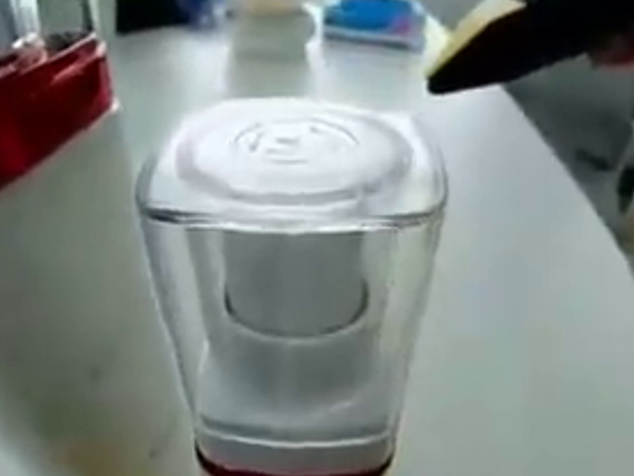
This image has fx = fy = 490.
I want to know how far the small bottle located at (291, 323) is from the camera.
~5.1 cm
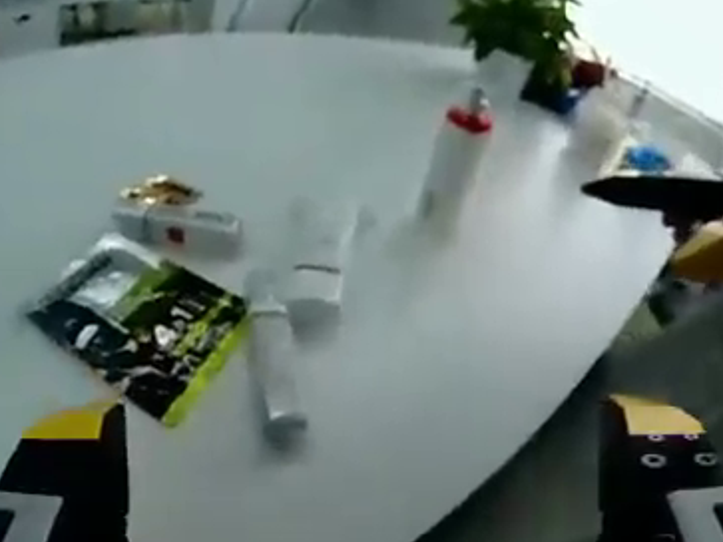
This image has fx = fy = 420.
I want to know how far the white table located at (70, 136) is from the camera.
~44.8 cm
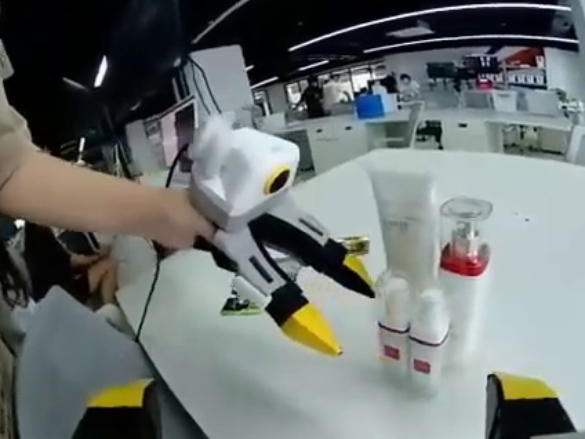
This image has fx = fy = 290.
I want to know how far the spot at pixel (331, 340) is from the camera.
~20.5 cm
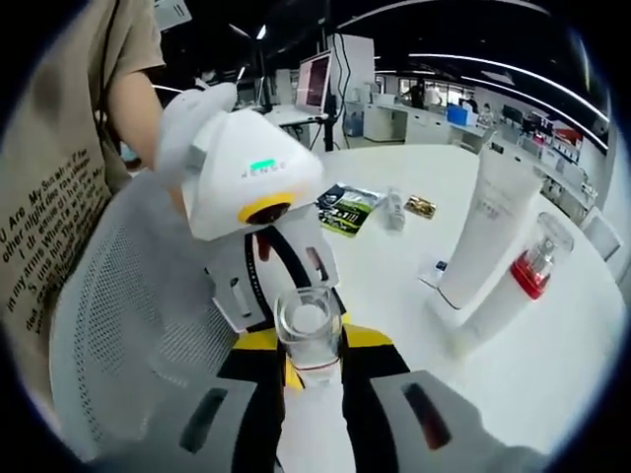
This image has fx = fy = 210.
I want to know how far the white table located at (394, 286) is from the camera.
~24.7 cm
